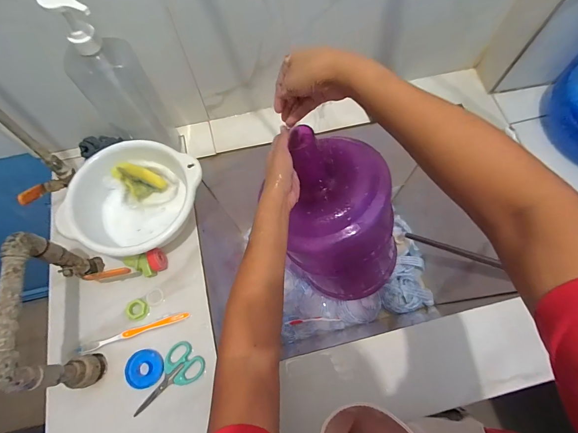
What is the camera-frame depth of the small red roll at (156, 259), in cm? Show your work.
Edges: (154, 249), (160, 271)
True size across the line of sight ≈ 4.1 cm
Apparent size = √((160 − 154)² + (271 − 249)²) = 23 px
Focal length ≈ 290 px
Depth = focal length × true size ÷ apparent size = 290 × 4.1 ÷ 23 = 51.7 cm
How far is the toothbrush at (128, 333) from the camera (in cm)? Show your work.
Edges: (79, 353), (189, 312)
True size across the line of sight ≈ 19.2 cm
Apparent size = √((189 − 79)² + (353 − 312)²) = 117 px
Depth = focal length × true size ÷ apparent size = 290 × 19.2 ÷ 117 = 47.6 cm
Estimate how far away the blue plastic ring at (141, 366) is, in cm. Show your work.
Edges: (144, 349), (144, 389)
True size across the line of sight ≈ 6.3 cm
Apparent size = 389 − 349 = 40 px
Depth = focal length × true size ÷ apparent size = 290 × 6.3 ÷ 40 = 45.7 cm
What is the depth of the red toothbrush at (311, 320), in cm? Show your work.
Edges: (287, 324), (341, 319)
True size across the line of sight ≈ 15.5 cm
Apparent size = √((341 − 287)² + (324 − 319)²) = 54 px
Depth = focal length × true size ÷ apparent size = 290 × 15.5 ÷ 54 = 83.2 cm
